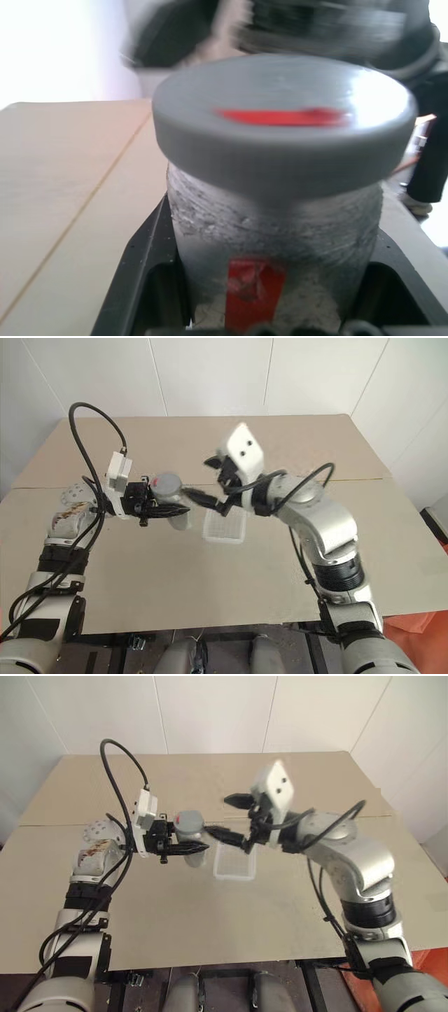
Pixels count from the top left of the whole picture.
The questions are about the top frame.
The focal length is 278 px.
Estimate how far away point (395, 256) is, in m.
0.06
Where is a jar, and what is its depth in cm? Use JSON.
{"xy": [276, 232], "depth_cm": 5.4}
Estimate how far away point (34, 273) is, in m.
0.26
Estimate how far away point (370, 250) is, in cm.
6.0
